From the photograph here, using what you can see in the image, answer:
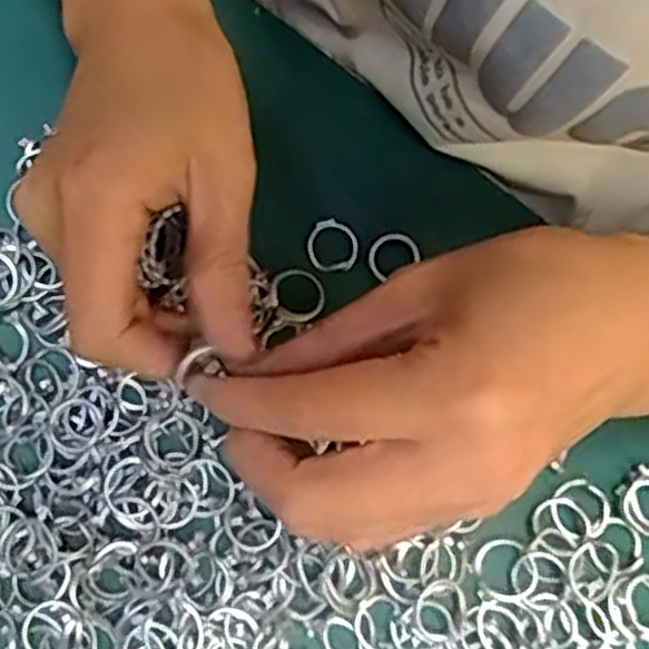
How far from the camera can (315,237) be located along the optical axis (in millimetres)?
329

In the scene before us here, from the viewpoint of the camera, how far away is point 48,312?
0.31 m

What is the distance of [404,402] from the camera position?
0.638 feet

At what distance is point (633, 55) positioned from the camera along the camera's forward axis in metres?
0.23

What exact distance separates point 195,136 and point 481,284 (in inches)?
3.29

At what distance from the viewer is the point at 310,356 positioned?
0.731 ft

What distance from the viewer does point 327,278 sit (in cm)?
32.7

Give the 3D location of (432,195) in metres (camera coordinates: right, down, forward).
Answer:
(0.041, -0.052, 0.334)

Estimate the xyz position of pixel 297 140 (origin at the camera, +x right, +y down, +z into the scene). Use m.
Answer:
(-0.011, -0.074, 0.331)

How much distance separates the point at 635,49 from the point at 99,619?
254mm

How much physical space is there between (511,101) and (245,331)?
11.2 cm

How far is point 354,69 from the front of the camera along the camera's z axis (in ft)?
1.12

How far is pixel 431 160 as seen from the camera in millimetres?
337

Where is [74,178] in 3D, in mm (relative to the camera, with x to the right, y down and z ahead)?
(-63, -37, 201)

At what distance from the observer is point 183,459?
31.4 centimetres
